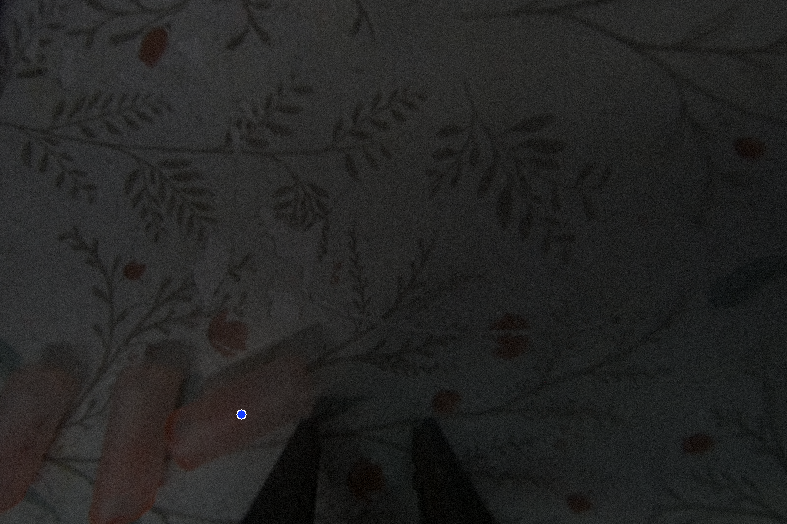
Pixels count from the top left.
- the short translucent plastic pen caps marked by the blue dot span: 0.04 m.
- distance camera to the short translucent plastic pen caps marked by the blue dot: 0.09 m.
